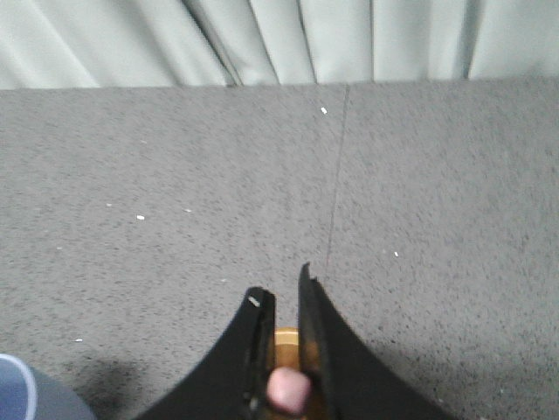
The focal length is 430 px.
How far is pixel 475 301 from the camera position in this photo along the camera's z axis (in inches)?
13.98

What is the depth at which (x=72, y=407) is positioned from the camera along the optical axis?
29.6cm

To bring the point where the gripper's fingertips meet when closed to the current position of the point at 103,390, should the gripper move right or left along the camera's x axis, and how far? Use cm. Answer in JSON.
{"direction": "left", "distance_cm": 14.8}

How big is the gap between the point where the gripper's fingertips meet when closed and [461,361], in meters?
0.270

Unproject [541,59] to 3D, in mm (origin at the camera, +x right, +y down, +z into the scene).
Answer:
(288, -153, 473)

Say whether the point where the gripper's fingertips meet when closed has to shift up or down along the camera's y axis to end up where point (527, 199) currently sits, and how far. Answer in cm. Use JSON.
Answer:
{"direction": "up", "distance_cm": 3.2}

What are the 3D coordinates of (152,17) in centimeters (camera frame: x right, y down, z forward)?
(-14.4, -21.1, 50.3)

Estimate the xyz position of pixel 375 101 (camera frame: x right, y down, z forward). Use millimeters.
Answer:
(117, -116, 512)

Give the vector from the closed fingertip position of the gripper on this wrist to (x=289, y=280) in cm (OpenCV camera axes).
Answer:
(0.9, 4.2, 27.8)

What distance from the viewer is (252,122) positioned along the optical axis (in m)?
0.528

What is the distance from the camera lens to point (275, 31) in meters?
0.492

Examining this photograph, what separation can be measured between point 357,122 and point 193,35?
8.48 inches

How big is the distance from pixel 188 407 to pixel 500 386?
12.79 inches

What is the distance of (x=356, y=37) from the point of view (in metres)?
0.482

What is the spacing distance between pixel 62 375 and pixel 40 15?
416 millimetres

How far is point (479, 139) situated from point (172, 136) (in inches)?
13.91

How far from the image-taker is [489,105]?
48.0 centimetres

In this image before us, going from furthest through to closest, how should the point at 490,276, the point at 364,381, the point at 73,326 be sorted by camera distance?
1. the point at 73,326
2. the point at 490,276
3. the point at 364,381

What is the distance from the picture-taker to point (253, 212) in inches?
17.61

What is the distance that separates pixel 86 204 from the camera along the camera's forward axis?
19.44 inches

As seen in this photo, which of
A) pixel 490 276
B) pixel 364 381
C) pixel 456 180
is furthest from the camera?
pixel 456 180

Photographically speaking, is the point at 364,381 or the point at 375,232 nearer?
the point at 364,381

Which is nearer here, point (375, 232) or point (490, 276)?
point (490, 276)

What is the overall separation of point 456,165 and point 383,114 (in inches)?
4.18

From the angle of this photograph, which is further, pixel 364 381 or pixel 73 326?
pixel 73 326

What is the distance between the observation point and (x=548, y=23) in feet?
1.432

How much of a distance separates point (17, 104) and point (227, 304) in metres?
0.475
